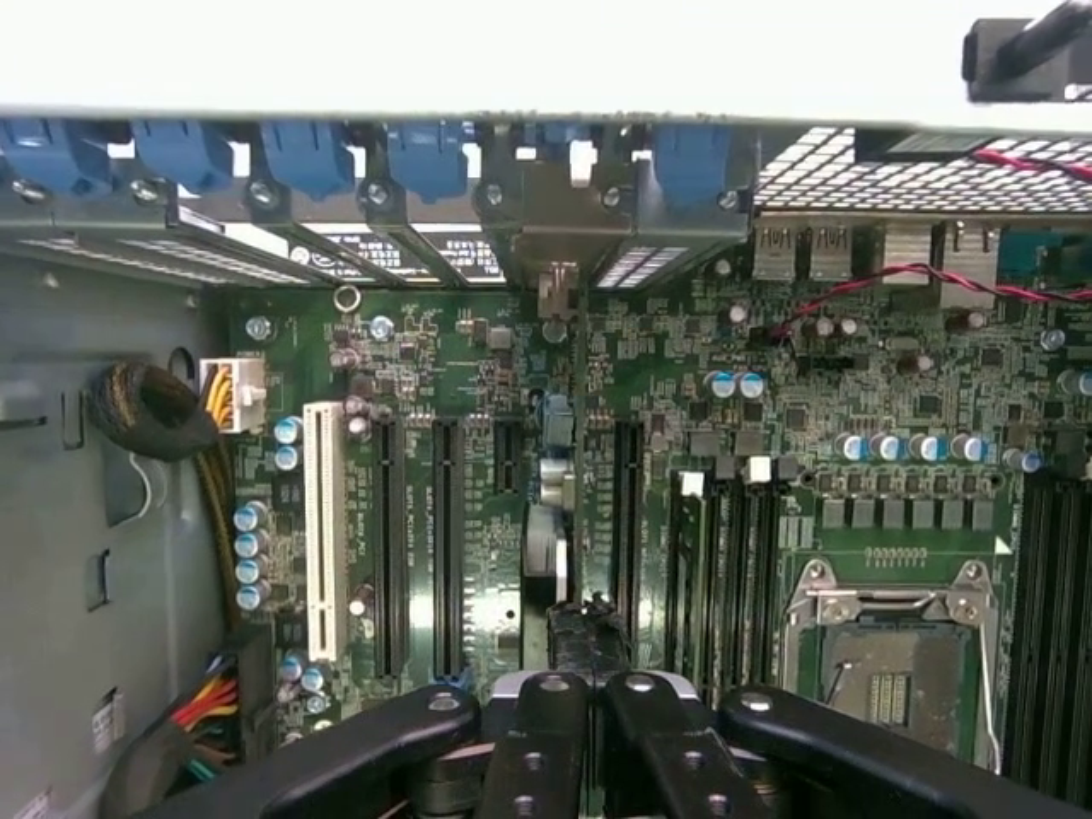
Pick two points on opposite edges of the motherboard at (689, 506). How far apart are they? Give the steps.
Real size: about 27.3 cm
Edges: (237, 490), (1022, 519)
Size in the image = sqrt((1022 - 237)^2 + (519 - 490)^2) = 786 px
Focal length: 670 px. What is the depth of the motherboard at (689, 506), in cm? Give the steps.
Depth = focal length * real size / size in the image = 670 * 27.3 / 786 = 23.3 cm
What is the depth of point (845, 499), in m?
0.232
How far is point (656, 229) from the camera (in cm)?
11.8
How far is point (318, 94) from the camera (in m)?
0.075
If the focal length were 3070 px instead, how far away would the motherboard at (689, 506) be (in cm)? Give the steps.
Depth = focal length * real size / size in the image = 3070 * 27.3 / 786 = 106.6 cm
